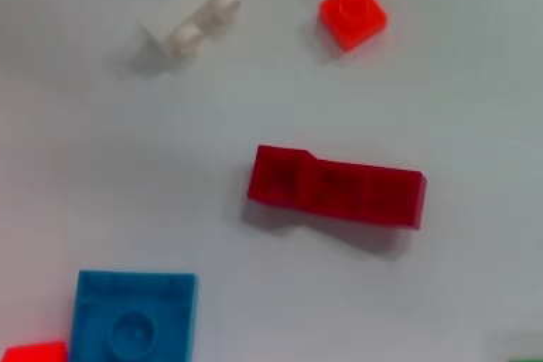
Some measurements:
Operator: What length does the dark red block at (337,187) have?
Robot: around 4.9 cm
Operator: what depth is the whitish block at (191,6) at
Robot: around 25.6 cm
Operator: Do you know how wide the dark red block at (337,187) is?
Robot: around 1.6 cm
